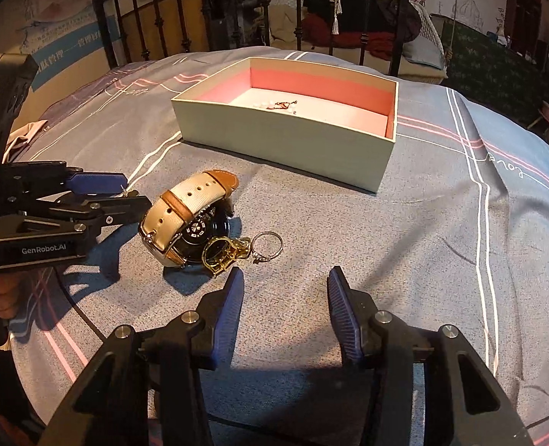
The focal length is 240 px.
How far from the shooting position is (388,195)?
0.17m

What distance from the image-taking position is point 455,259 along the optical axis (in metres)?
0.12

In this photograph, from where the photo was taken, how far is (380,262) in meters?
0.13

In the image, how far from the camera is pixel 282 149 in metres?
0.18

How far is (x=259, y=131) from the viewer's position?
0.567ft

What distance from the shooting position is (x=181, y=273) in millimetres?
130

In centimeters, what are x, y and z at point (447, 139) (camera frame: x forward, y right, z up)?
(21.2, 20.6, 9.7)

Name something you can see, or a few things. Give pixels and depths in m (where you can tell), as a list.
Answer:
- white wicker swing chair (431, 33)
- poster (67, 56)
- grey-blue sheet (438, 232): 0.130 m

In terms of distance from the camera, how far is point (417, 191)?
0.17 metres

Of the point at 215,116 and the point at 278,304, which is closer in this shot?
the point at 278,304

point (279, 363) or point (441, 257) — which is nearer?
point (279, 363)

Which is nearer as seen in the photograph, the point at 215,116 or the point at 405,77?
the point at 215,116

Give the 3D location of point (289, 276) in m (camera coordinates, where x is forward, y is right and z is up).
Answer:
(0.128, 0.008, -0.029)

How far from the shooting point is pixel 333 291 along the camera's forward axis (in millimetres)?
101

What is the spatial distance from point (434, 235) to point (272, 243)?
0.11 m

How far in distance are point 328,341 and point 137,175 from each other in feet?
0.66

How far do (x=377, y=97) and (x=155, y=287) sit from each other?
0.29 meters

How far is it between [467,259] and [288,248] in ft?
0.42
